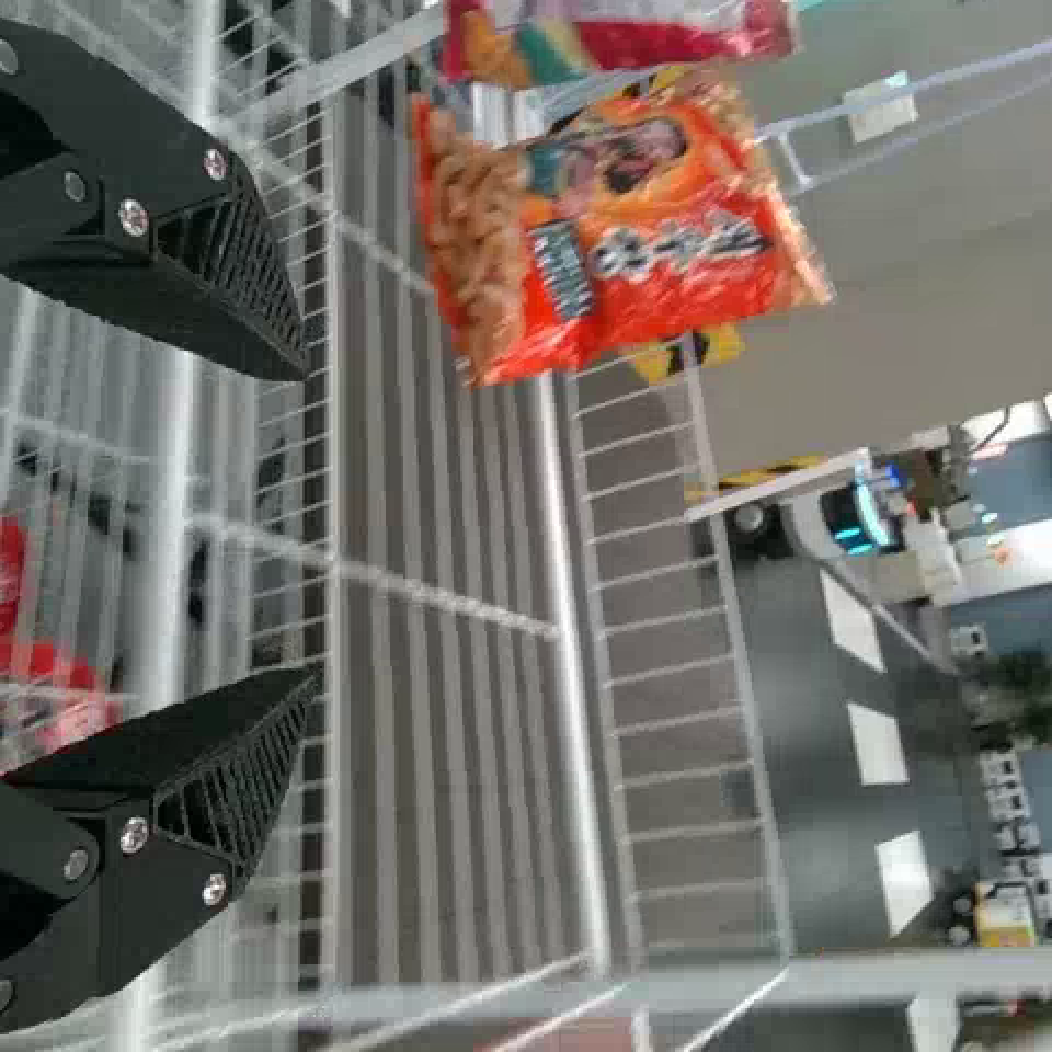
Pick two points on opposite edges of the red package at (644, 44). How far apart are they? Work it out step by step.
True size ≈ 20.8 cm
Endpoints: (448, 44), (794, 44)
Apparent size = 794 - 448 = 346 px
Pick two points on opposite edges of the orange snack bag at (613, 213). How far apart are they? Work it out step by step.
True size ≈ 19.4 cm
Endpoints: (427, 247), (777, 185)
Apparent size = √((777 - 427)² + (247 - 185)²) = 355 px
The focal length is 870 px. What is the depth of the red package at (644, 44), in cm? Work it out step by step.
Depth = focal length · true size / apparent size = 870 · 20.8 / 346 = 52.3 cm
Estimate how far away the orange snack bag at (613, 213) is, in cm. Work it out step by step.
Depth = focal length · true size / apparent size = 870 · 19.4 / 355 = 47.5 cm
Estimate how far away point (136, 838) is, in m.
0.103
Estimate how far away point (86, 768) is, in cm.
11.3
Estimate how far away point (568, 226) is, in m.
0.455
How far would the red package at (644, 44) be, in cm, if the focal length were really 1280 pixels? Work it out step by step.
Depth = focal length · true size / apparent size = 1280 · 20.8 / 346 = 76.9 cm
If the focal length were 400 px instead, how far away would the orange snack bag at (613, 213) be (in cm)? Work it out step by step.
Depth = focal length · true size / apparent size = 400 · 19.4 / 355 = 21.9 cm
